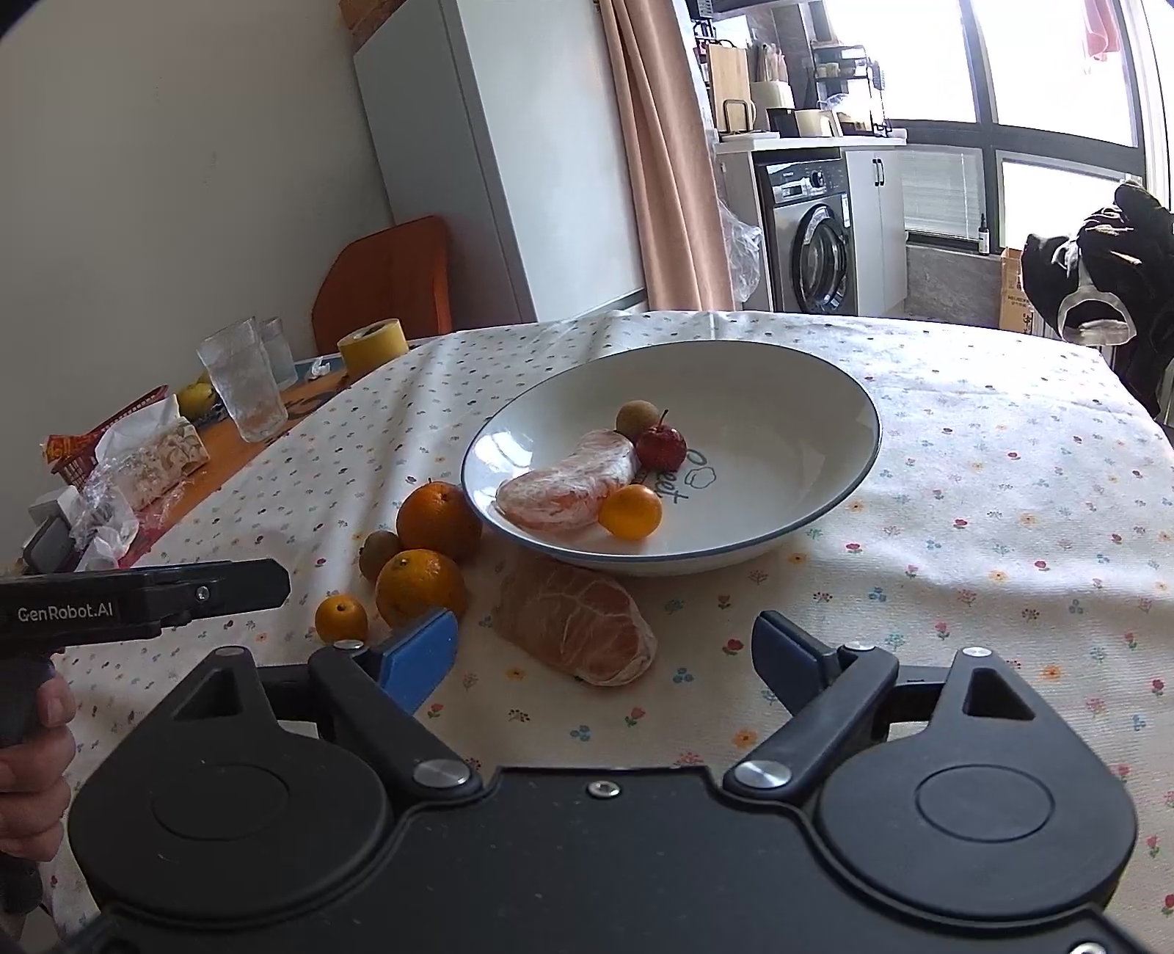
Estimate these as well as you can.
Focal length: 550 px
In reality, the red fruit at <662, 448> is 1 inch wide.
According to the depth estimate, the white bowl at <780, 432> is 11 inches from the camera.
